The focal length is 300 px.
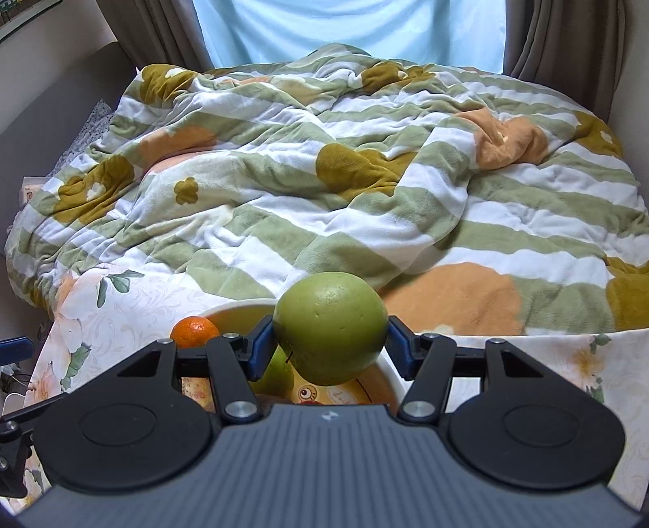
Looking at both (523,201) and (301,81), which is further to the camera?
(301,81)

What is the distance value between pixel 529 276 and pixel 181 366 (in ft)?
1.36

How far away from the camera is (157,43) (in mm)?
942

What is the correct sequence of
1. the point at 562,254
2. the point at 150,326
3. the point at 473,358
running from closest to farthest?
1. the point at 473,358
2. the point at 150,326
3. the point at 562,254

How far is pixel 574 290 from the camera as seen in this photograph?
1.001ft

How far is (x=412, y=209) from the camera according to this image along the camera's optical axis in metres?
0.41

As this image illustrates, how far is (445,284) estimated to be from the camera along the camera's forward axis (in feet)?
1.22

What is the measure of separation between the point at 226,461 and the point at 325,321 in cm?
7.4

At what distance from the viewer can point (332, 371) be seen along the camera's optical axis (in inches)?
4.54

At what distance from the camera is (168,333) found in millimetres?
235

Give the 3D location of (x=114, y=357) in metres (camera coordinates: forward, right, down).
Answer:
(0.226, -0.208, 0.104)

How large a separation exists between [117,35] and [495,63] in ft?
5.65

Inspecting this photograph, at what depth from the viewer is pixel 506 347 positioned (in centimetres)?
8.1

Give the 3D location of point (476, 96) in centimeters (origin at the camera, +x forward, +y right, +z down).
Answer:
(63.2, 37.6, -38.8)

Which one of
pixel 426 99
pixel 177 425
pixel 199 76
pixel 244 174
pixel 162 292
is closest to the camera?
pixel 177 425

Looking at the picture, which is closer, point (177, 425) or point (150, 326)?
point (177, 425)

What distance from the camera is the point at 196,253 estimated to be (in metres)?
0.52

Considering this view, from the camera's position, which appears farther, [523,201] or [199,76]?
[199,76]

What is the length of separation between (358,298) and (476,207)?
46.0cm

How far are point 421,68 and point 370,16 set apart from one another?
1.256 ft

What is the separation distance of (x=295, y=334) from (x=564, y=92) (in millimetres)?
1234

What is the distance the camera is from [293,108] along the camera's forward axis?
2.236 feet

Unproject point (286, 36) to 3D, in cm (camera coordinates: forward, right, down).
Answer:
(105.7, -17.8, -91.5)
